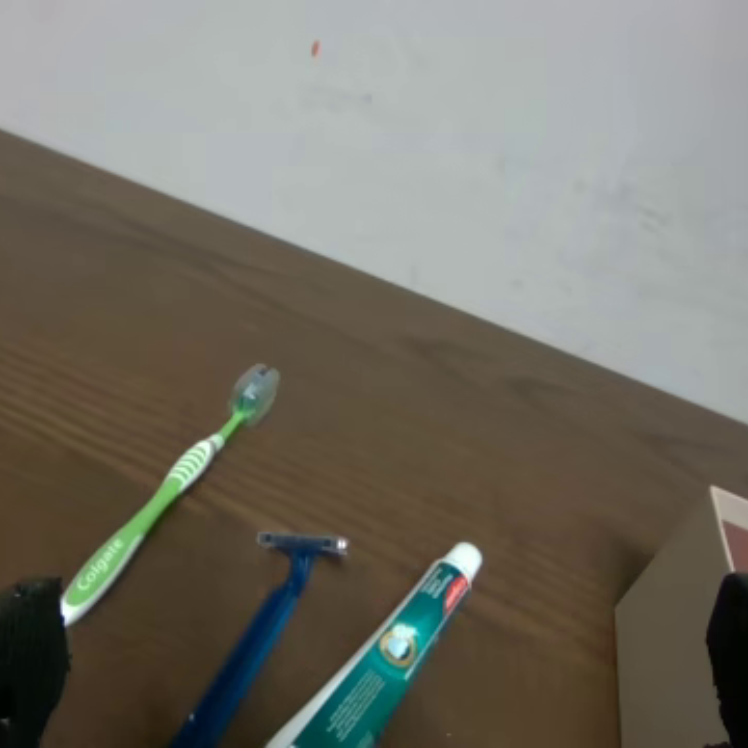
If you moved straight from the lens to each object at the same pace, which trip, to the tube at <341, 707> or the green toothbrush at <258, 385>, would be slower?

The green toothbrush

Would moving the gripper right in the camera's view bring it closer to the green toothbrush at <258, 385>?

No

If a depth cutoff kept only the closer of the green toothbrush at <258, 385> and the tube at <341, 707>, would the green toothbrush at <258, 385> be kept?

No

